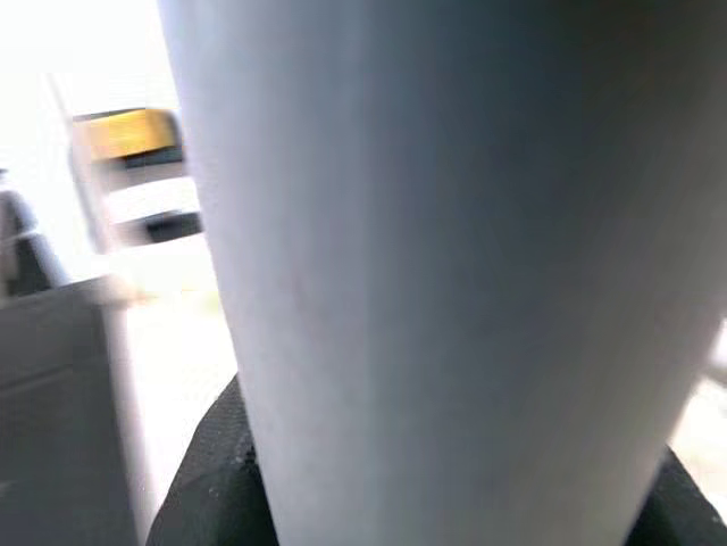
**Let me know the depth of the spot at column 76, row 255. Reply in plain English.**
The spot at column 76, row 255 appears at a camera distance of 43.8 cm.

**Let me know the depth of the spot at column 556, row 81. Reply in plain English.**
The spot at column 556, row 81 appears at a camera distance of 3.7 cm.

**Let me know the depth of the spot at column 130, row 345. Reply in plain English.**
The spot at column 130, row 345 appears at a camera distance of 34.5 cm.

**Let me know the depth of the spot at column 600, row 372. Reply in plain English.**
The spot at column 600, row 372 appears at a camera distance of 4.9 cm.

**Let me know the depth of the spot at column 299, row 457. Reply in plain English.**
The spot at column 299, row 457 appears at a camera distance of 6.0 cm.

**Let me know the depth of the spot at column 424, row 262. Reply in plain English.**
The spot at column 424, row 262 appears at a camera distance of 4.4 cm.

